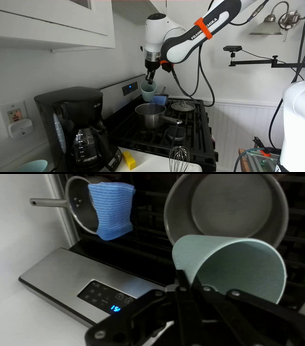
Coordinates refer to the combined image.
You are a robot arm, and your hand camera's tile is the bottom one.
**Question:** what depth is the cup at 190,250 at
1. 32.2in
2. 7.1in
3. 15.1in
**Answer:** 2

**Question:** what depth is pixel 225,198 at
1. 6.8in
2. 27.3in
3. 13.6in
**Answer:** 3

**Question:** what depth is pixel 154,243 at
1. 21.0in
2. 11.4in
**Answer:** 1

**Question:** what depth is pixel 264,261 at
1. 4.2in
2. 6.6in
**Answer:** 2

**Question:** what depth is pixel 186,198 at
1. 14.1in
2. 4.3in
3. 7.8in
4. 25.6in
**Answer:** 1

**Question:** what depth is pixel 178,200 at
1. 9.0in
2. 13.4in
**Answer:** 2

